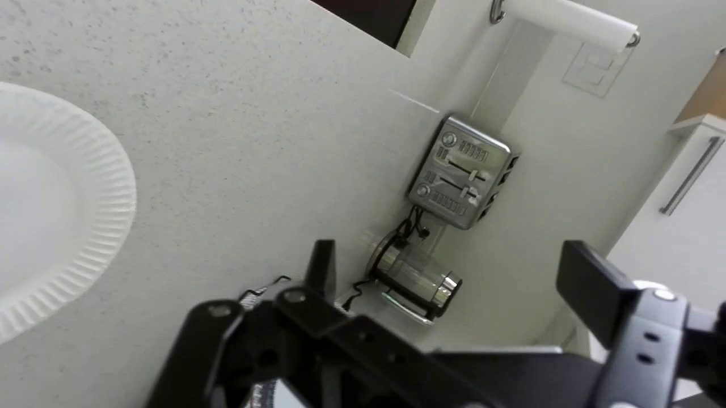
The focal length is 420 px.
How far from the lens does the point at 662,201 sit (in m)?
0.868

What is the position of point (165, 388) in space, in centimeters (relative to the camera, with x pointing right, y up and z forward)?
(-3.9, -3.6, 8.2)

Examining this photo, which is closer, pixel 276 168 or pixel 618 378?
pixel 618 378

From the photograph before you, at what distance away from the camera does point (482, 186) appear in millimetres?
1031

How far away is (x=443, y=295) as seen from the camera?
1.121 m

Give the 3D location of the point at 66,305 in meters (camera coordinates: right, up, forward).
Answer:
(-0.280, -0.094, 0.388)

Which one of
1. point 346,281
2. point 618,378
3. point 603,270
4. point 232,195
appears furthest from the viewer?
point 346,281

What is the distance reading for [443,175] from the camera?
106.1 centimetres

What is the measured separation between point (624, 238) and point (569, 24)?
1.564 feet

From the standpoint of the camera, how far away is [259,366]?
0.376 feet

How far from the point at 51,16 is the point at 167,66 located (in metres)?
0.090

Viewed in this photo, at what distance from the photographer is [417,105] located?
861mm

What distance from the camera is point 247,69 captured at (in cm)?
41.7

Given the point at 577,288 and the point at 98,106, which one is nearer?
the point at 577,288

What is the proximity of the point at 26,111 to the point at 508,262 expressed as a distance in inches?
49.50

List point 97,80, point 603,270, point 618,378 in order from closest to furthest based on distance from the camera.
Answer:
1. point 618,378
2. point 603,270
3. point 97,80

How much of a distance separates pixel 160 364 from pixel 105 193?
333 mm

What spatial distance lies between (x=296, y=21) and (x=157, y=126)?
181 millimetres

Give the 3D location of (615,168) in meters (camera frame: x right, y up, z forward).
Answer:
(0.691, 0.103, 1.156)

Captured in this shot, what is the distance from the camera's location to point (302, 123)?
547mm

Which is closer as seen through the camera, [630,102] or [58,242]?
[58,242]

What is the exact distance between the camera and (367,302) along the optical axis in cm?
112.9

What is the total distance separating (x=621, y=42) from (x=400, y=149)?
19.38 inches
